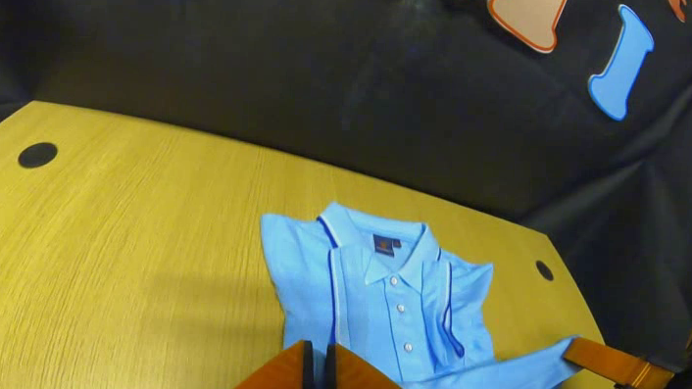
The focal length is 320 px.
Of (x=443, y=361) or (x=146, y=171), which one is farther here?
(x=146, y=171)

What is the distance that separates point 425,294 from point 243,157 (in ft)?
0.96

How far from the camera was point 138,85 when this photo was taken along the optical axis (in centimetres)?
30.9

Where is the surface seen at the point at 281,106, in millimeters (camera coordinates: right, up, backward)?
(-78, 127, -373)

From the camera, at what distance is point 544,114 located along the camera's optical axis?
1.376 ft

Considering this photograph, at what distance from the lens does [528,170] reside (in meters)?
0.51

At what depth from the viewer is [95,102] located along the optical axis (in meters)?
0.31

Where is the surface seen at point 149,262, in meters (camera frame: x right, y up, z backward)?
(-0.166, -0.062, -0.222)

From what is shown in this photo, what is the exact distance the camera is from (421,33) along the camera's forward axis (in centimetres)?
32.1

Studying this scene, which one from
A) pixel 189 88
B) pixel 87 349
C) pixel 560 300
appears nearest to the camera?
pixel 87 349

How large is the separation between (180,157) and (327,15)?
0.836ft

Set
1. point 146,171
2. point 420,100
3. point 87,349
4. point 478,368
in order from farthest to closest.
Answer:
point 420,100 > point 146,171 > point 478,368 > point 87,349

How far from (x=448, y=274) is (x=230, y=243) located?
24.0cm

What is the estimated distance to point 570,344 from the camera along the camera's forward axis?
0.23 m

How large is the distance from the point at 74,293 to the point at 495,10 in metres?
0.55

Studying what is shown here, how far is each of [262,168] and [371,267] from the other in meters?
0.20

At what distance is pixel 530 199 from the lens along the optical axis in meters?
0.58

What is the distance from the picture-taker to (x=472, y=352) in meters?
0.26

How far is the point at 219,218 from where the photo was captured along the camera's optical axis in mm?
296

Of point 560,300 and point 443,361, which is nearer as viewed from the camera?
point 443,361

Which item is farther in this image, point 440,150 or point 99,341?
point 440,150

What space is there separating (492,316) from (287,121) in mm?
387

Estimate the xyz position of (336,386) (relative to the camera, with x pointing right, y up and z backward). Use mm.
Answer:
(-2, -80, -96)
